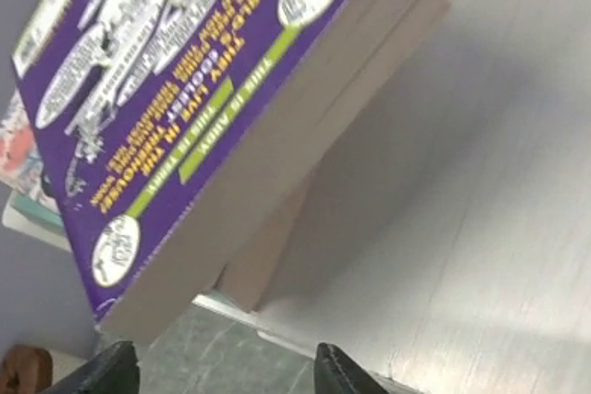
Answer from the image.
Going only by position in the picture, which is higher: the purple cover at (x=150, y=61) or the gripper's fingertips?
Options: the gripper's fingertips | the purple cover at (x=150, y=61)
the purple cover at (x=150, y=61)
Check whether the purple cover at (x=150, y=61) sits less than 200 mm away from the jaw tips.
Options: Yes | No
Yes
